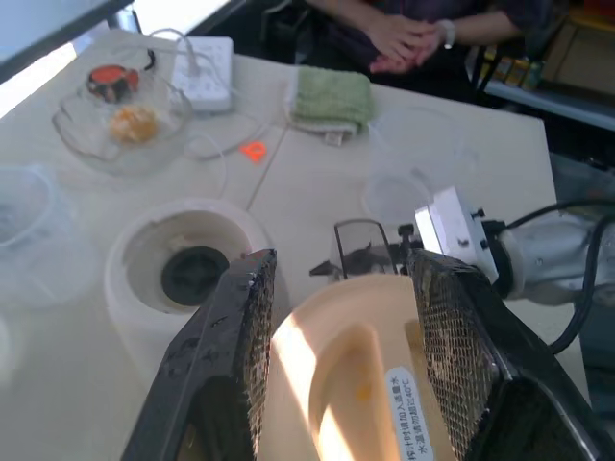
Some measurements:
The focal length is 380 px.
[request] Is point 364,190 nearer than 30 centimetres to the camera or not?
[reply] no
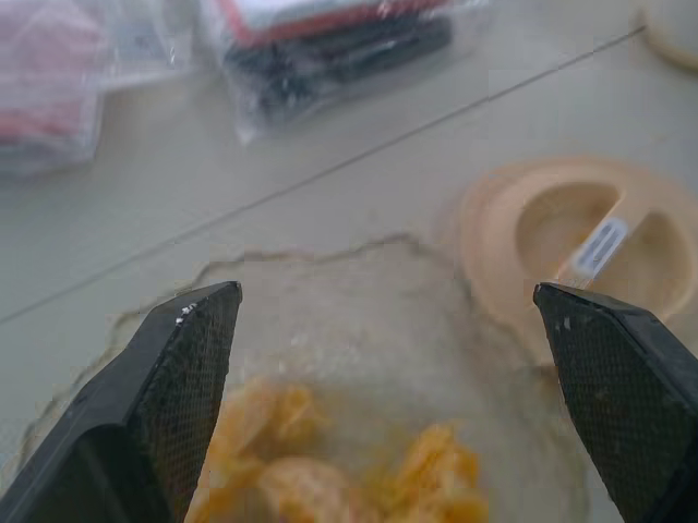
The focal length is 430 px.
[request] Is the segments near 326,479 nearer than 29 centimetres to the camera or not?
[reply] yes
